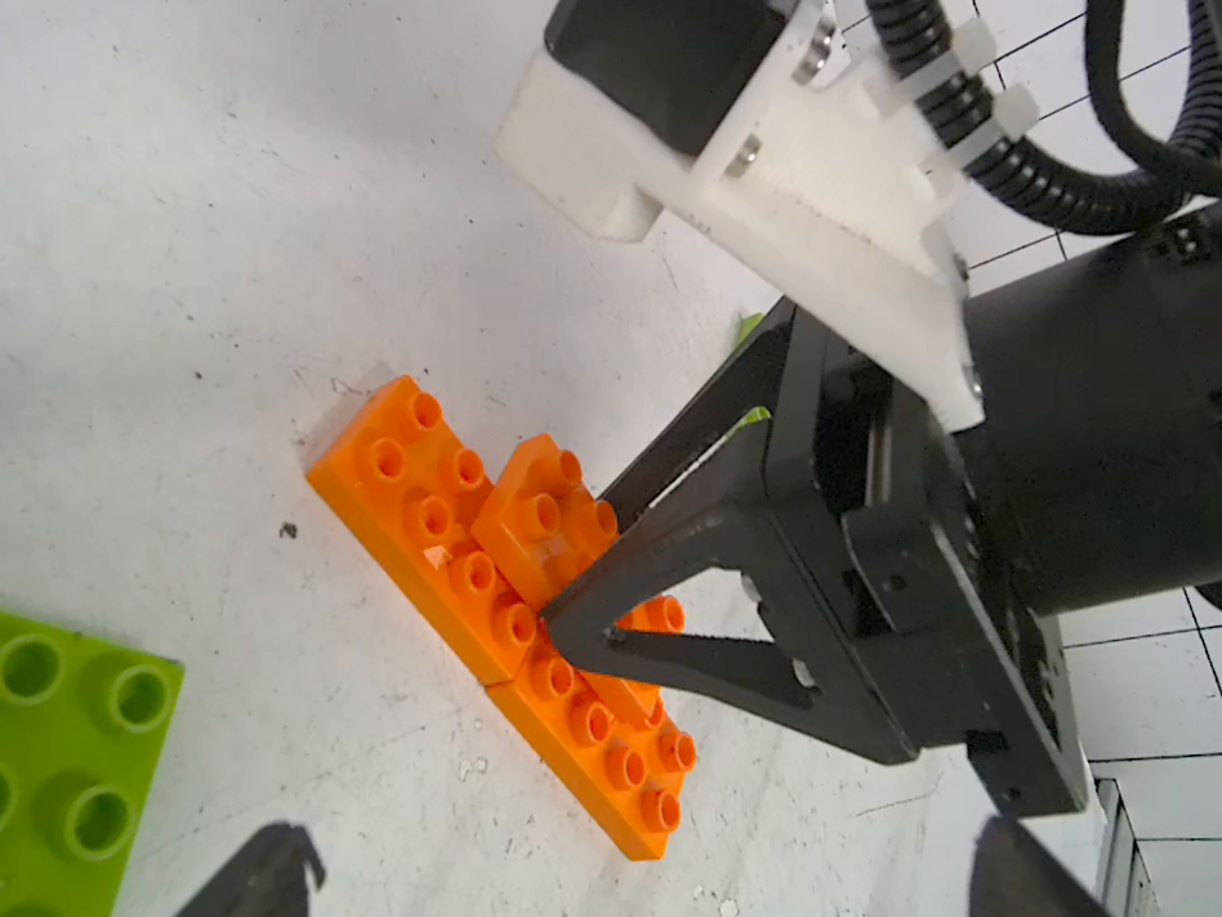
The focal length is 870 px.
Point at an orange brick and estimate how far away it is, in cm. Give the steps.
Position in the image: (395, 479)
Endpoints: (356, 422), (537, 635)
Size in the image = √((537 − 356)² + (635 − 422)²) = 280 px
Real size ≈ 6.3 cm
Depth = focal length × real size / size in the image = 870 × 6.3 / 280 = 19.6 cm
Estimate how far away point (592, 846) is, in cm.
21.4
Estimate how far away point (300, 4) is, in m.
0.22
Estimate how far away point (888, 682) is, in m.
0.14
